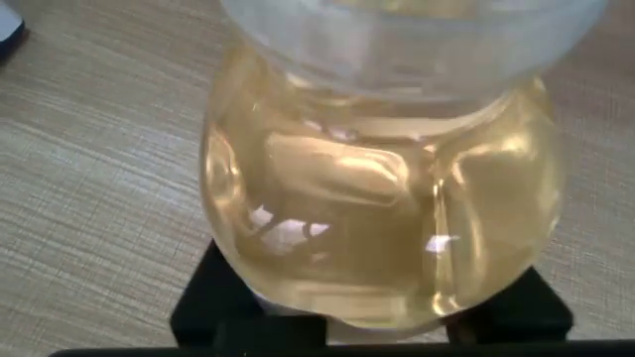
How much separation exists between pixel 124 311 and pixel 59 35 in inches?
7.55

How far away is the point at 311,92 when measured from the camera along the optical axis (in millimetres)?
207

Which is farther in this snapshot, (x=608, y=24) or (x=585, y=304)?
(x=608, y=24)

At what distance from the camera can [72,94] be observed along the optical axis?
207 millimetres

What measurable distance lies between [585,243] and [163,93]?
28.6 centimetres

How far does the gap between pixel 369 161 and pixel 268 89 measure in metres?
0.081

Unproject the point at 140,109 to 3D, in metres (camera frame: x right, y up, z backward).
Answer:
(-0.111, 0.044, -0.207)

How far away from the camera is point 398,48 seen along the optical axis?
22.5 centimetres

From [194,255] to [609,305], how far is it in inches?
9.54

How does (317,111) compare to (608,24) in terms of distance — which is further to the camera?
(608,24)

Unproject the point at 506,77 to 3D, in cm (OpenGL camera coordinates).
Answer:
(13.5, 7.1, -22.5)

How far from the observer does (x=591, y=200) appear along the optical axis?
210mm

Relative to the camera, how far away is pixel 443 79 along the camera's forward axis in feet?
0.716

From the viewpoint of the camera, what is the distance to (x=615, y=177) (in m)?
0.218

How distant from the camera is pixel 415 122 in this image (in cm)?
19.6

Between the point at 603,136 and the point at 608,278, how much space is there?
0.100 metres

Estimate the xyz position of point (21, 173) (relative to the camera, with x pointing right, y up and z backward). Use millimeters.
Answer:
(-172, 3, -189)

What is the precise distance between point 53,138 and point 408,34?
0.790 ft

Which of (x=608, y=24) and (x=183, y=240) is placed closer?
(x=183, y=240)

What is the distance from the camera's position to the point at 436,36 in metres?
0.229

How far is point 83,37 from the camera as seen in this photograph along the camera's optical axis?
221 millimetres
